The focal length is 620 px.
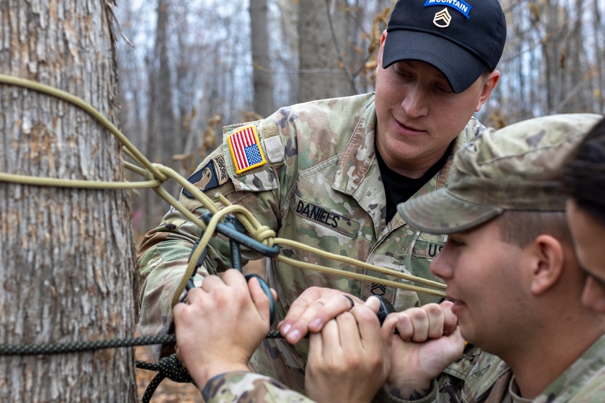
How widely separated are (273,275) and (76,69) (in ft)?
4.68

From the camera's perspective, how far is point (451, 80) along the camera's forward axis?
7.33ft

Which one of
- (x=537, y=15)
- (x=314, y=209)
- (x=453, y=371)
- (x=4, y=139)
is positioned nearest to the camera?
(x=4, y=139)

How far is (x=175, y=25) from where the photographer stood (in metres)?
16.4

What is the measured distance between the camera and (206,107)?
65.9 ft

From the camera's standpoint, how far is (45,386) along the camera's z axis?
4.43ft

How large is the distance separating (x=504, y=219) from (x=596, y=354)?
389 millimetres

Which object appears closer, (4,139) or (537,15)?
(4,139)

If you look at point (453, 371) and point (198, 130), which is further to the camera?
point (198, 130)

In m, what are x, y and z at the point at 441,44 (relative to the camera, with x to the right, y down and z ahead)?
(0.51, -0.58, 2.29)

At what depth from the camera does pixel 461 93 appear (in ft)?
7.63

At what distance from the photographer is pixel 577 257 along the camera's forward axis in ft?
4.53

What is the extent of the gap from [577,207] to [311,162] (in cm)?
140

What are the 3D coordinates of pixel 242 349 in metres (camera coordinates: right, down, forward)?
(-0.14, 0.35, 1.47)

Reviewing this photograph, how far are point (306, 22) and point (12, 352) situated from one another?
5994 millimetres

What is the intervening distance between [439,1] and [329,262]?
3.58 feet

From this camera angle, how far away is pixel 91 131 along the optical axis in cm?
144

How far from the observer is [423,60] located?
2214 mm

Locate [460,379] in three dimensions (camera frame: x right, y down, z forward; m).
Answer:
(0.54, 0.60, 2.11)

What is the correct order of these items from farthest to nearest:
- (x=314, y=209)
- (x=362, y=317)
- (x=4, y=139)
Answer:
(x=314, y=209) → (x=362, y=317) → (x=4, y=139)

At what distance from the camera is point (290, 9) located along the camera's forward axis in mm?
19435

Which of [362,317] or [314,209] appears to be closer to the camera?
[362,317]

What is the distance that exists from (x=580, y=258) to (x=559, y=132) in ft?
1.17
